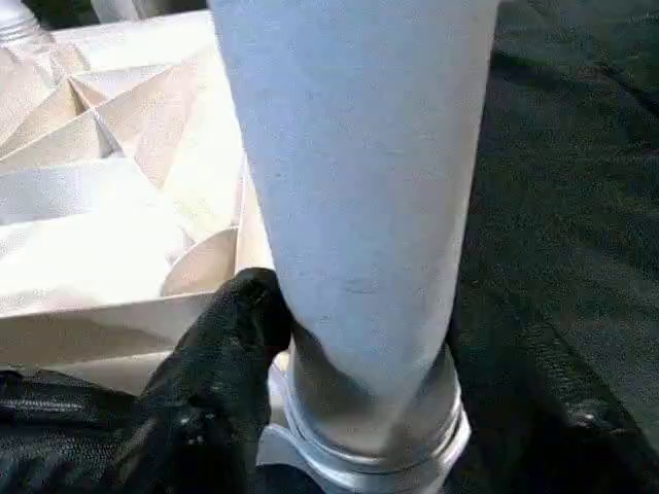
Input: How far back from the lens is the surface at (395,465)? Give it in meters. Just the number.
Output: 0.106
